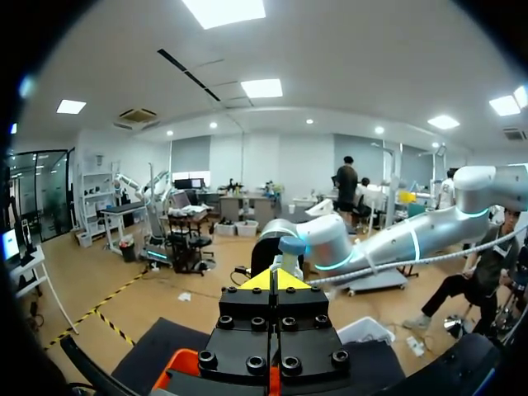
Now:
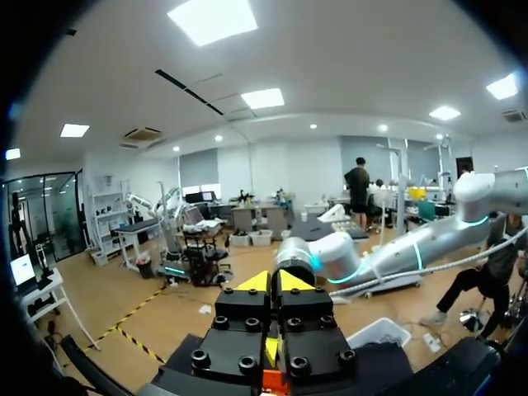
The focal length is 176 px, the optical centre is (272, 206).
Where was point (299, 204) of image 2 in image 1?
[288, 197]
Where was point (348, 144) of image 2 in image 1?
[342, 143]
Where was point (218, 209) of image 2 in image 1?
[206, 196]
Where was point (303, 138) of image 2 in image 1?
[297, 132]
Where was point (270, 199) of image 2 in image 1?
[259, 190]
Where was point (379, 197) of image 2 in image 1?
[369, 197]
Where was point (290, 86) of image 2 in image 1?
[291, 78]
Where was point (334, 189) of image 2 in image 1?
[324, 185]
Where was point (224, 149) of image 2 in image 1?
[218, 137]
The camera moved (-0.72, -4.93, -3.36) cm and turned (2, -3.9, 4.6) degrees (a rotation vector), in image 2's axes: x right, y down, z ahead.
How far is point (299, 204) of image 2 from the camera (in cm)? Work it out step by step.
Match in image 1: (288, 197)
Lens distortion: small
Without the rotation = (288, 197) rotated by (-2, 3.9, -4.6) degrees = (300, 201)
Shift in y = 201 − 204 = -3 px, too small to triangulate
Depth ≈ 490.7 cm
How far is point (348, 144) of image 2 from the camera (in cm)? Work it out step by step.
Match in image 1: (342, 143)
Lens distortion: too large to triangulate
Depth ≈ 458.3 cm
